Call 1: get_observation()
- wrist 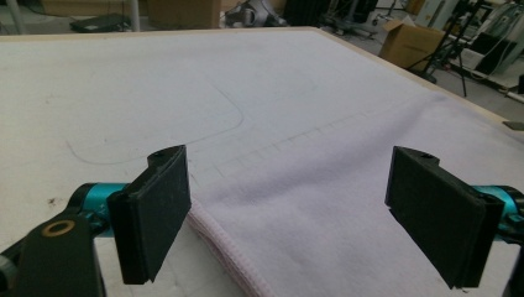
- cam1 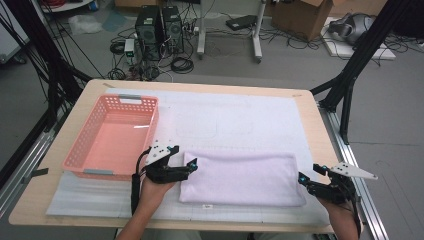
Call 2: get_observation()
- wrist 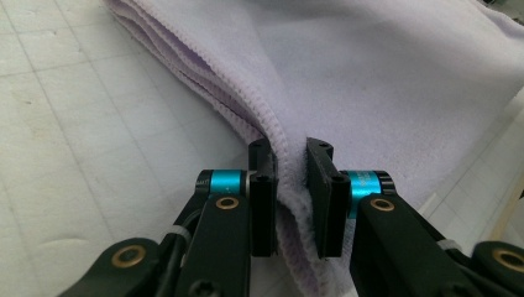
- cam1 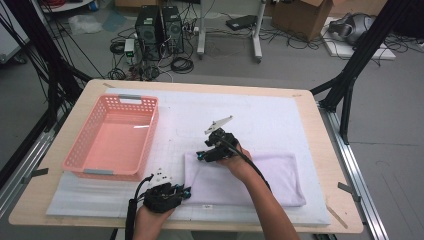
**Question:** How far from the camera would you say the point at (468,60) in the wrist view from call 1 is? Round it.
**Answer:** It's about 2.73 m away.

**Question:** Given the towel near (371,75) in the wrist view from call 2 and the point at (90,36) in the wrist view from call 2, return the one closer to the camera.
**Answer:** That's the point at (90,36) in the wrist view from call 2.

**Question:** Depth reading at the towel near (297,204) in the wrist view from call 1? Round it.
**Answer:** Close to 0.19 m.

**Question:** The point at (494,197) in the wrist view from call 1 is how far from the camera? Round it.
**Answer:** Looks like 0.06 m.

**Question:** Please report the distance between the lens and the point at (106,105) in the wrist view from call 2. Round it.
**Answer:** It's 0.11 m away.

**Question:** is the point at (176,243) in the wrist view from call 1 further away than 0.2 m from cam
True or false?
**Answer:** False

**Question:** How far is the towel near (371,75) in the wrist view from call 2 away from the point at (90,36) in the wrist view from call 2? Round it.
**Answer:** That's roughly 0.16 m.

